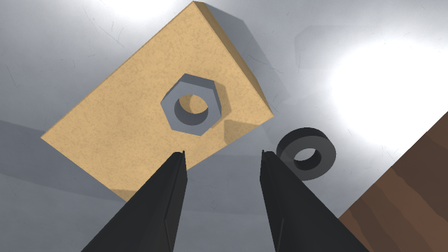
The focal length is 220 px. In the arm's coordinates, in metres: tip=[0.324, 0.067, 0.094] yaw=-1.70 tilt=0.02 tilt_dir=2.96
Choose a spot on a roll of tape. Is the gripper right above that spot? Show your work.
Roll of tape: at (313, 161)
Spot straight below the gripper: (223, 114)
Gap right in the picture ≈ 0.111 m
Gap up in the picture ≈ -0.103 m
Picture right, in the arm's axes = (cos(yaw), sin(yaw)) = (cos(-1.70), sin(-1.70)) = (-0.129, -0.992)
Picture up, in the arm's axes = (-sin(yaw), cos(yaw)) = (0.992, -0.129)
Move = gap right · picture right + gap up · picture up = 0.111 · (-0.129, -0.992) + (-0.103) · (0.992, -0.129) = (-0.116, -0.097) m
Target = tip + move = (0.324, 0.067) + (-0.116, -0.097) = (0.208, -0.030) m
Length of the move = √((-0.116)² + (-0.097)²) = 0.151 m
Lined up (within 0.02 m)? 0.151 ≥ 0.02, so no
